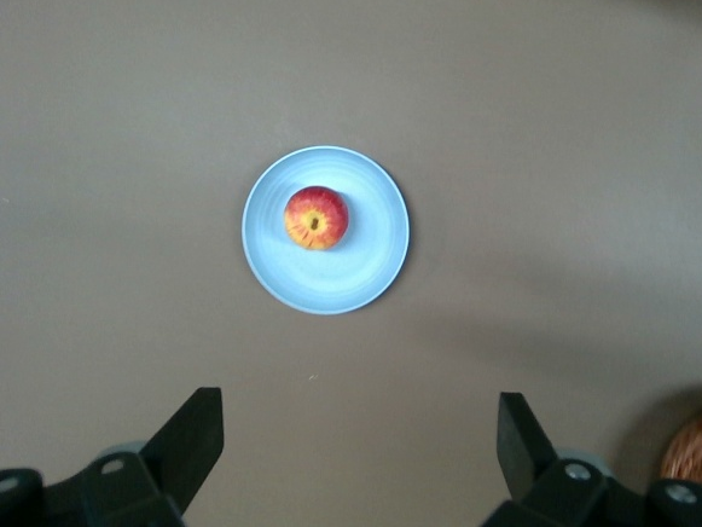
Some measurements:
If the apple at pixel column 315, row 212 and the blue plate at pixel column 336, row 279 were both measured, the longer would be the blue plate.
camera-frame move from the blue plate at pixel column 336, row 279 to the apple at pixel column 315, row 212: 1.6 cm to the left, 7.9 cm up and 6.0 cm back
